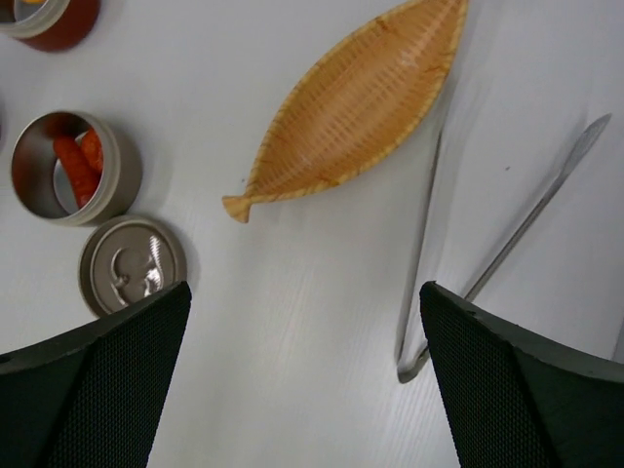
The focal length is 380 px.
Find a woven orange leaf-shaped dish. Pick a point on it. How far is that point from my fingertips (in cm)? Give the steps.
Where the fingertips would meet: pixel (302, 289), depth ≈ 14.9 cm
Woven orange leaf-shaped dish: pixel (363, 93), depth ≈ 35.3 cm
Forward = object depth - fingertip depth = 35.3 - 14.9 = 20.4 cm
Right of the fingertips ≈ 5.1 cm
Down from the fingertips ≈ -15.4 cm
Distance = √(forward² + right² + down²) = √(20.4² + 5.1² + (-15.4)²) = 26.1 cm
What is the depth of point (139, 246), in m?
0.395
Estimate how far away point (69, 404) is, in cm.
7.5
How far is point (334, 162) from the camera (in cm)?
35.3
